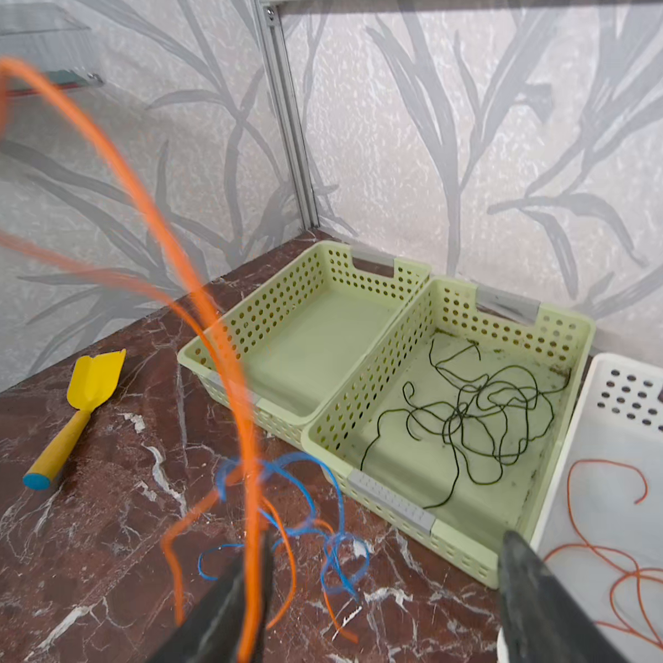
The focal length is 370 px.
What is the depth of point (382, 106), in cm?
59.5
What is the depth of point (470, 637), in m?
0.301
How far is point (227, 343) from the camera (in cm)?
50.2
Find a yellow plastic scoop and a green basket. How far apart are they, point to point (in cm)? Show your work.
Yellow plastic scoop: at (94, 380), depth ≈ 53.1 cm
Green basket: at (458, 311), depth ≈ 52.5 cm
Gap in the image plane ≈ 52.7 cm
Depth gap = 53.1 − 52.5 = 0.6 cm
Straight-line distance = √(gap in the image plane² + depth gap²) = √(52.7² + 0.6²) = 52.7 cm
